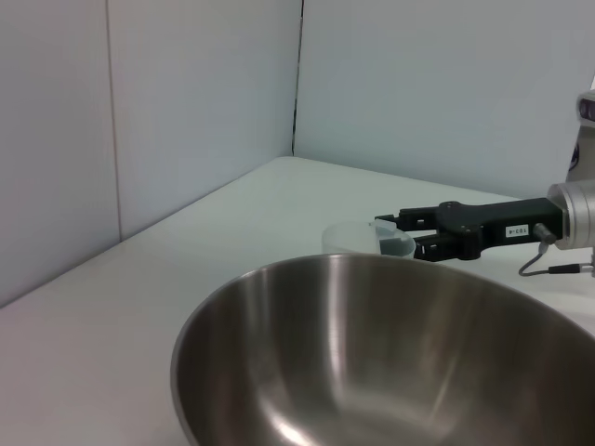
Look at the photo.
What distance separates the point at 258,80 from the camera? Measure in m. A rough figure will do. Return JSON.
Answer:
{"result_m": 0.75}
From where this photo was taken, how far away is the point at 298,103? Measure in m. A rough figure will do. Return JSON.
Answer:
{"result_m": 0.87}
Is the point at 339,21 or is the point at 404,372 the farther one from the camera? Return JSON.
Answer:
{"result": "point at 339,21"}
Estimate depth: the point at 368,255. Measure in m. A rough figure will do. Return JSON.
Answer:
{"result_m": 0.37}
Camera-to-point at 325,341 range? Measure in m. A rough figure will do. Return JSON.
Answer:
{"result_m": 0.37}
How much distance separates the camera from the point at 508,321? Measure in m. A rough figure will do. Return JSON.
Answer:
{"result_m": 0.33}
